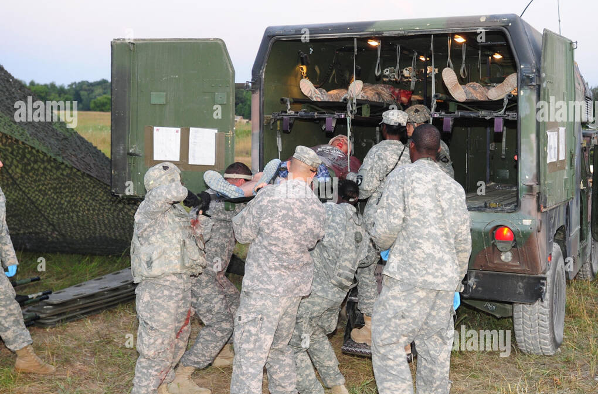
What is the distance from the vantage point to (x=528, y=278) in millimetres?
4750

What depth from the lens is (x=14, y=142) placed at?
6.94 m

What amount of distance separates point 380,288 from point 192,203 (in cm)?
173

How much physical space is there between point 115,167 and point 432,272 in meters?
2.86

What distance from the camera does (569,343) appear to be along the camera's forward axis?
224 inches

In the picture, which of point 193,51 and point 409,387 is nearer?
point 409,387

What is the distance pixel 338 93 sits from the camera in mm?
6462

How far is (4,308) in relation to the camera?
4943mm

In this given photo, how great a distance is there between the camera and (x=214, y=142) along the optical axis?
538 cm

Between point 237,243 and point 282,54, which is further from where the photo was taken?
point 237,243

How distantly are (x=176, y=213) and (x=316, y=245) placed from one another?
86 centimetres

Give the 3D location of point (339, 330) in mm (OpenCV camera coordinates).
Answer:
(352, 1168, 6276)

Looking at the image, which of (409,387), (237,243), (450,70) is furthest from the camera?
(237,243)

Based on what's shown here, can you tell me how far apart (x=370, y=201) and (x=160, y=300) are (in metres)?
1.70

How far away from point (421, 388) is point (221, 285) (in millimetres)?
1643

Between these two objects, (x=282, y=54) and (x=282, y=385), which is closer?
(x=282, y=385)

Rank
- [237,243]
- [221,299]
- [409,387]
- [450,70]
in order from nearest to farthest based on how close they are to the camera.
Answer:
[409,387], [221,299], [450,70], [237,243]

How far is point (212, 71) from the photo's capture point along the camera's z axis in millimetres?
5397

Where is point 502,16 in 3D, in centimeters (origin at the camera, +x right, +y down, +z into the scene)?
(132, -117, 470)

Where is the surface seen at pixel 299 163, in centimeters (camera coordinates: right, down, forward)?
(0, -18, 394)

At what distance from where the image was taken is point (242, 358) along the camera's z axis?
12.6 ft

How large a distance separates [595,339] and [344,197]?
2.71 meters

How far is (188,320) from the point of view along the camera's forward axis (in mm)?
4511
